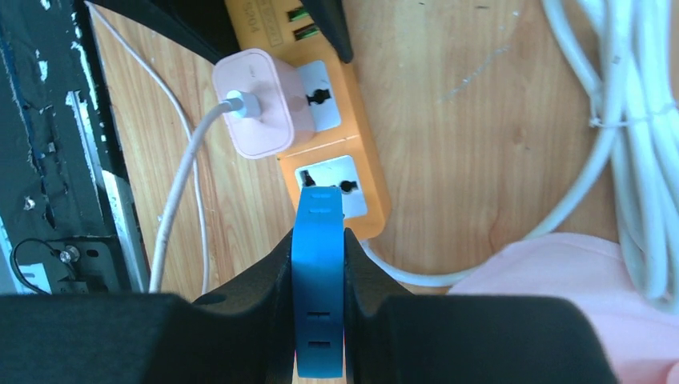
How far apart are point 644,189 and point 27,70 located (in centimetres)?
37.8

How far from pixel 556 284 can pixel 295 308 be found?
173 mm

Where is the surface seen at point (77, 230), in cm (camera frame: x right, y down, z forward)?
(-20.7, 3.2, 27.2)

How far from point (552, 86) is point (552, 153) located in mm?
36

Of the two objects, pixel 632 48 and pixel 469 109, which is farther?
pixel 469 109

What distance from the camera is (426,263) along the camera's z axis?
0.221m

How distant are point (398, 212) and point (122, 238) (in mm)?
213

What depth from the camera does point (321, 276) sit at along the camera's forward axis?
0.104m

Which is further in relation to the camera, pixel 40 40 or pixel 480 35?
pixel 40 40

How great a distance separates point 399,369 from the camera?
0.030 metres

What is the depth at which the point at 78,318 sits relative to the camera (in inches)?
1.28

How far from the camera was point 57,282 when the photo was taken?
285 millimetres

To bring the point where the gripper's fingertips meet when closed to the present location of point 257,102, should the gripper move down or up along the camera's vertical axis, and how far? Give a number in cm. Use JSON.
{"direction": "up", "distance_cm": 5.4}

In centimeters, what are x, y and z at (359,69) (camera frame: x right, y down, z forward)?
(1.3, -7.0, 19.8)

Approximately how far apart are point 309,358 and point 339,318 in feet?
0.060

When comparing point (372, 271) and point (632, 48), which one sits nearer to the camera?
point (372, 271)

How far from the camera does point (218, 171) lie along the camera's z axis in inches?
9.19

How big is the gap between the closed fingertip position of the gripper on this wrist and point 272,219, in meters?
0.093

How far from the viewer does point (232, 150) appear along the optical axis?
0.746 feet

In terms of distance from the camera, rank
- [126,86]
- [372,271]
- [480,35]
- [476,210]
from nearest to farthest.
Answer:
[372,271]
[480,35]
[476,210]
[126,86]

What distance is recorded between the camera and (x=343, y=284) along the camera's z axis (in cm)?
10.0

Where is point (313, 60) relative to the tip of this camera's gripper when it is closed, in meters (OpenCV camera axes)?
(-0.006, -0.084, 0.022)

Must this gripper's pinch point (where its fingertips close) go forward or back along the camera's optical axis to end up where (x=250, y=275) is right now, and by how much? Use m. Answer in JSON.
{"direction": "back", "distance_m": 0.058}

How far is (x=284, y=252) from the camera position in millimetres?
111

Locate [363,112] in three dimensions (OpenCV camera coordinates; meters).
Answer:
(0.016, -0.044, 0.197)

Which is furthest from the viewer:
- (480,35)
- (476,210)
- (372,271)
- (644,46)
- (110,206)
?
(110,206)

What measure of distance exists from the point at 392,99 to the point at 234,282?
14.8 cm
